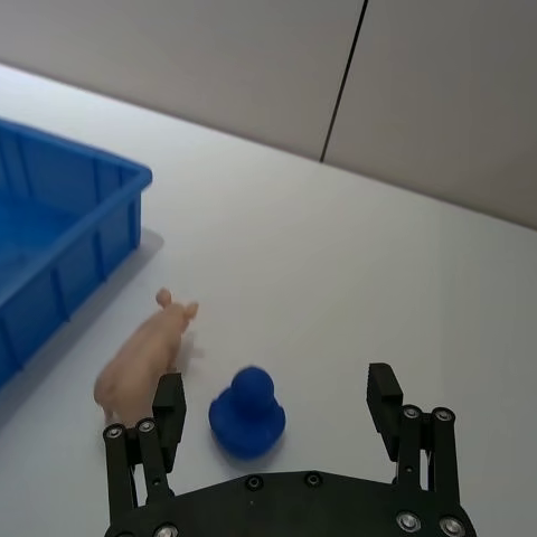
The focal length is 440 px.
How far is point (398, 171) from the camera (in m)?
0.56
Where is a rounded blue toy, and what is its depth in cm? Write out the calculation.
Position in the image: (246, 416)
Edges: (223, 447), (274, 387)
Apparent size = √((274 − 223)² + (447 − 387)²) = 79 px
Actual size ≈ 4.6 cm
Depth = focal length × actual size ÷ apparent size = 440 × 4.6 ÷ 79 = 25.6 cm
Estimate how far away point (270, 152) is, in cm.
57.2
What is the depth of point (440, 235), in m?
0.50
